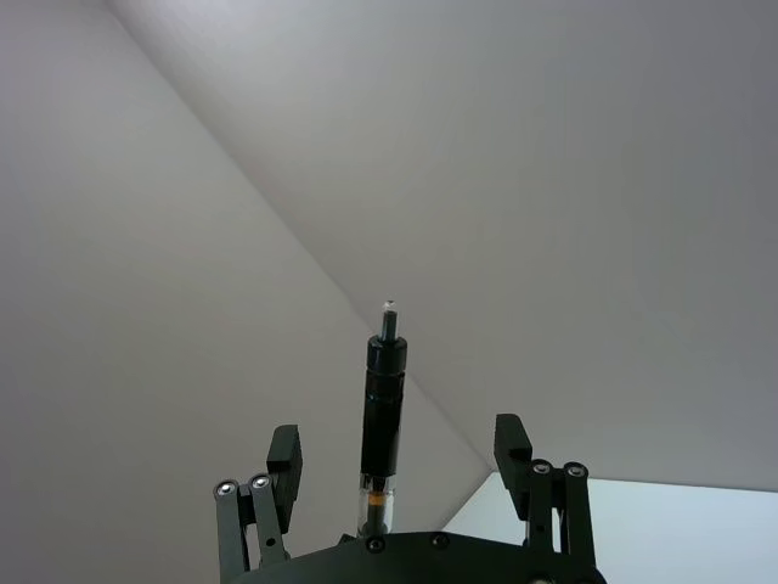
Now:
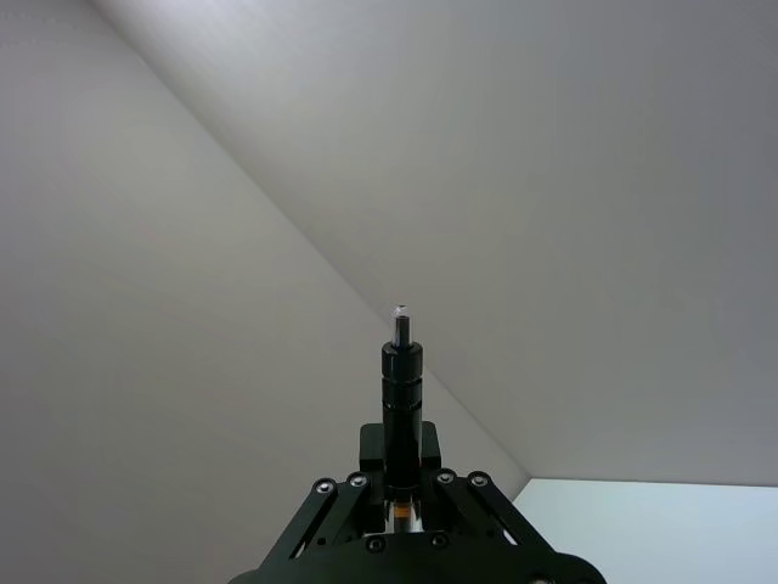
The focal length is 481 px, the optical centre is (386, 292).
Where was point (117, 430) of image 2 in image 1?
[80, 406]
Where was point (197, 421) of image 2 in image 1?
[164, 401]
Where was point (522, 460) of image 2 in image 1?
[485, 453]
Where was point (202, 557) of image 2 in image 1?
[162, 537]
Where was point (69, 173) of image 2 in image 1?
[40, 138]
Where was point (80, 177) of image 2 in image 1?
[52, 142]
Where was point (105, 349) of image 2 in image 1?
[71, 323]
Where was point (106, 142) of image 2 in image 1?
[81, 109]
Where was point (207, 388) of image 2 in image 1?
[176, 368]
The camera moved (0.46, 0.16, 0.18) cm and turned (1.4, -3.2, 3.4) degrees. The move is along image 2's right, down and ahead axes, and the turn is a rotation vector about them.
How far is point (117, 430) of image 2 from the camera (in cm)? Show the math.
Match in image 1: (80, 406)
Lens distortion: small
With the camera's turn undone = (80, 406) rotated by (-1.4, 3.2, -3.4) degrees = (122, 431)
Shift in x = 122 − 117 = 5 px, too small to triangulate
Depth by eye ≈ 59.9 cm
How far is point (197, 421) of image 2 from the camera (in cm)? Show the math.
Match in image 1: (164, 401)
Lens distortion: small
With the camera's turn undone = (164, 401) rotated by (-1.4, 3.2, -3.4) degrees = (202, 423)
Shift in x = 202 − 197 = 5 px, too small to triangulate
Depth by eye ≈ 63.8 cm
